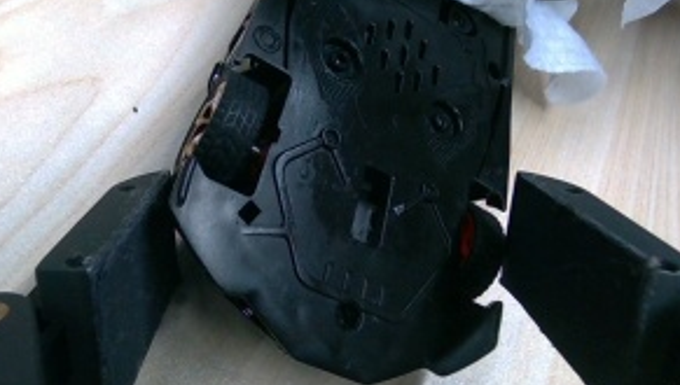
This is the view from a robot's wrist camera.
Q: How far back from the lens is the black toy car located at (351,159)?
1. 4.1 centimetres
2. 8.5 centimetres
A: 2. 8.5 centimetres
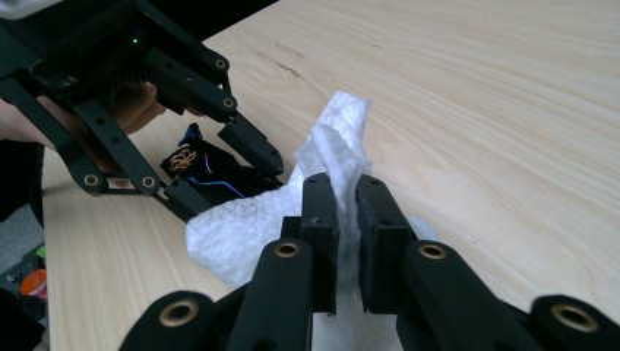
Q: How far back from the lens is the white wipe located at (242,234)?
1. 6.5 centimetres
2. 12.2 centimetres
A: 2. 12.2 centimetres
